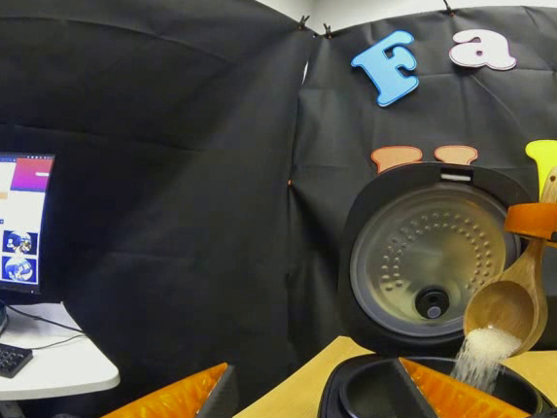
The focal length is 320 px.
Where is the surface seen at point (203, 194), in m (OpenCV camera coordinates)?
(-0.213, -0.048, 0.862)

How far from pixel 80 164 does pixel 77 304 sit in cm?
39.4

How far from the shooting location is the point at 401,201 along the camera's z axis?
27.8cm

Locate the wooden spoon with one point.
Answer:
[511,297]

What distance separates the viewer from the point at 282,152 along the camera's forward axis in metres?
1.029

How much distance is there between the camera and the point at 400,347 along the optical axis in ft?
0.967

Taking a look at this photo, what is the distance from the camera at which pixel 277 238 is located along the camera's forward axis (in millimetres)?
969

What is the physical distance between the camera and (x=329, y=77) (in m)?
1.099

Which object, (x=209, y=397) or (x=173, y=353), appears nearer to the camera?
(x=209, y=397)

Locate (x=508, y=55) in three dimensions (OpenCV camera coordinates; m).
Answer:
(0.685, -0.578, 0.652)

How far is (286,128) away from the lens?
1.053m

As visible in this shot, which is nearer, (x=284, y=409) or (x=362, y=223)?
(x=362, y=223)

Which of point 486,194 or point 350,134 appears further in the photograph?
point 350,134

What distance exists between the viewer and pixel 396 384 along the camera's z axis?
0.381 ft

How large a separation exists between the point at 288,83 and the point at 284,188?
0.465 m

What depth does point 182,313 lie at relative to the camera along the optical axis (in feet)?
2.604

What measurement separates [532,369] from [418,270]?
0.512 meters

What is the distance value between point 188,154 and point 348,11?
109.4 cm
